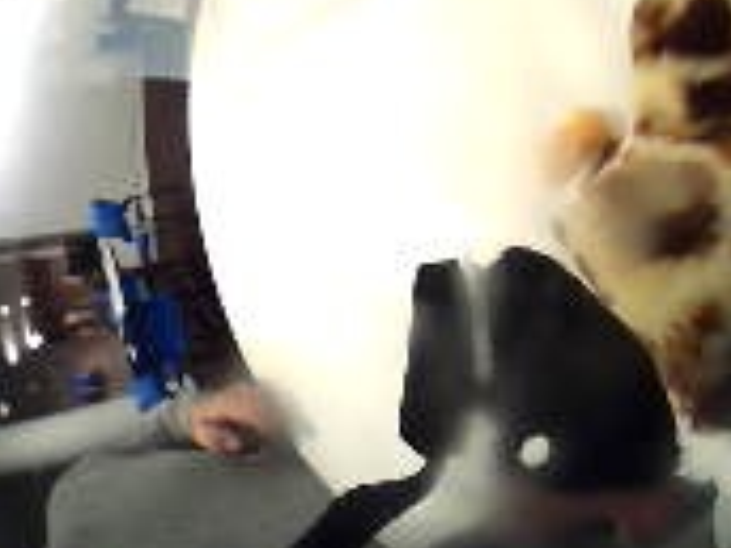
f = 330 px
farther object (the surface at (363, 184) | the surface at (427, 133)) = surface at (363, 184)
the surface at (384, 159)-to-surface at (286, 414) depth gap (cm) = 18.0
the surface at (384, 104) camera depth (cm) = 16.1
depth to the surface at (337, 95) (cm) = 18.1
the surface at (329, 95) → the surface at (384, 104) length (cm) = 4.7
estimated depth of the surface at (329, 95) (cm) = 18.6
